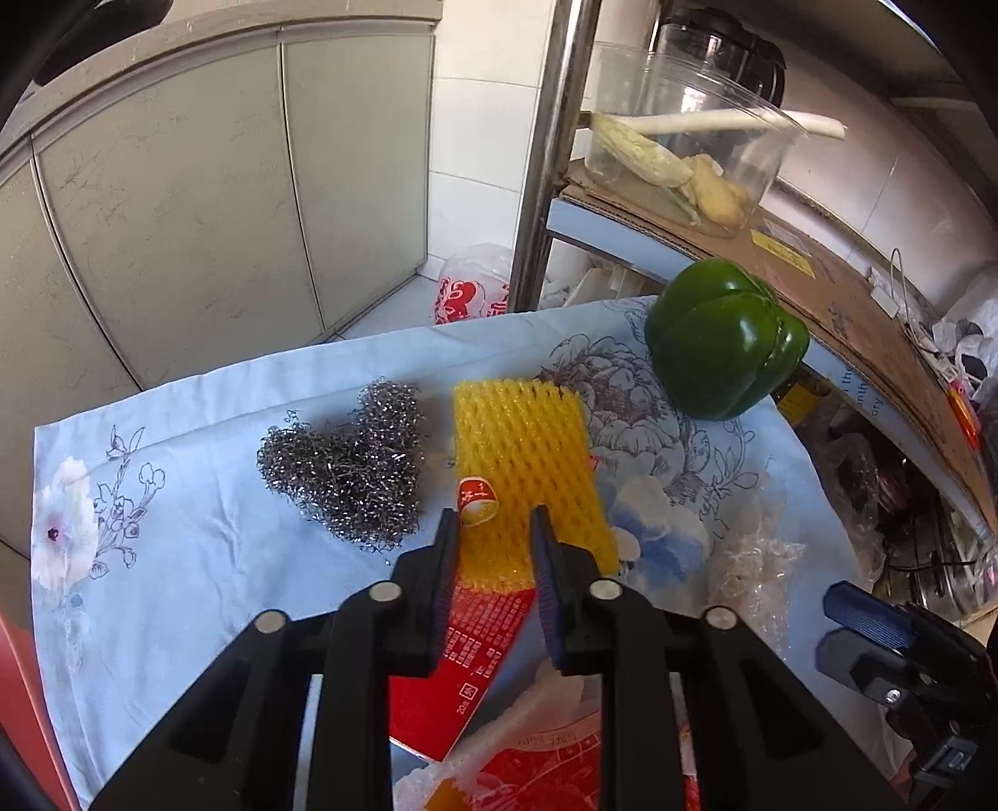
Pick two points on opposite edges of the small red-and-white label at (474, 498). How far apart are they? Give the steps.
Real size ≈ 1.6 cm
Edge pixels: (467, 477), (483, 522)
Apparent size = √((483 − 467)² + (522 − 477)²) = 48 px
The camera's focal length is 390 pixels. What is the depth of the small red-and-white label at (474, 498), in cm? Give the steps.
Depth = focal length × real size / apparent size = 390 × 1.6 / 48 = 13.0 cm
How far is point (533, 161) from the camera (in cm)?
29.8
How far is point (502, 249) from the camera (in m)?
0.821
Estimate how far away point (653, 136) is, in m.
0.303
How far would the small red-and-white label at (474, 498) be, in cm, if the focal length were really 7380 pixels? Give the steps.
Depth = focal length × real size / apparent size = 7380 × 1.6 / 48 = 246.0 cm
